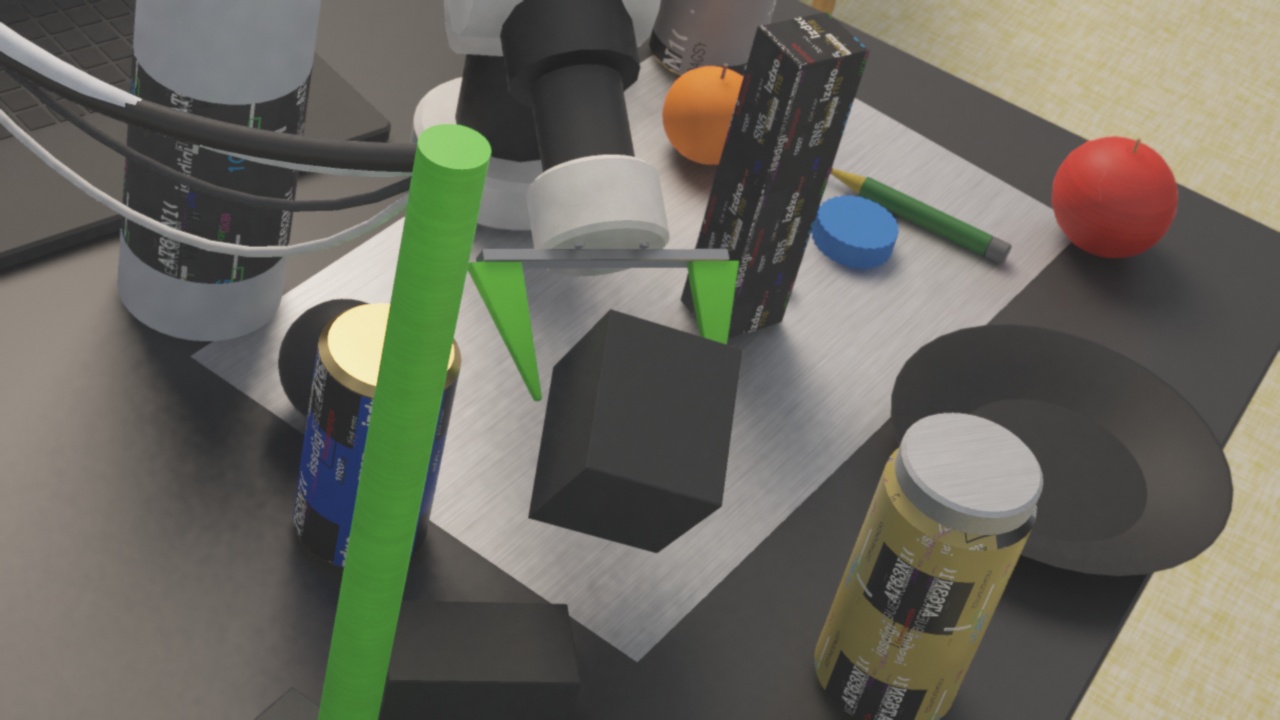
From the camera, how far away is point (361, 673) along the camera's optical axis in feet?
3.042

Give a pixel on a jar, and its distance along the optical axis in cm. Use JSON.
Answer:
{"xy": [928, 568], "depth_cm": 102.3}

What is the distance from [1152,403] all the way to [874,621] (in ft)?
1.047

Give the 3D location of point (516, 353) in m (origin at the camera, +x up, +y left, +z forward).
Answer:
(0.003, 0.057, 1.061)

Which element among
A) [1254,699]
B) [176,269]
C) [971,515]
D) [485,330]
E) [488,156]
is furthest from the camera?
[1254,699]

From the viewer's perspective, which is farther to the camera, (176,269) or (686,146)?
(686,146)

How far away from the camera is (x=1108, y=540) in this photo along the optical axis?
1226mm

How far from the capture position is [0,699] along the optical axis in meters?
1.010

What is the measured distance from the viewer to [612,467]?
1.018 metres

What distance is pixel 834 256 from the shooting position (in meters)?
1.364

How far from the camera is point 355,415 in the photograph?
103.6cm

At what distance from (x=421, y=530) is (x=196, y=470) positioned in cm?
12.1

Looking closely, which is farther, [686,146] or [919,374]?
[686,146]

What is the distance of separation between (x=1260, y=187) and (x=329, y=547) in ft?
7.026

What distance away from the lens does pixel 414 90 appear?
1409 millimetres

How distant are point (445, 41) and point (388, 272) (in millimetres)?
237

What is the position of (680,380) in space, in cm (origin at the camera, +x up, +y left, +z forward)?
(-0.9, -1.9, 104.7)

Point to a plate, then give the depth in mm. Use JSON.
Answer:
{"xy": [1086, 441], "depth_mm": 1285}

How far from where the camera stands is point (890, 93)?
151.5 cm
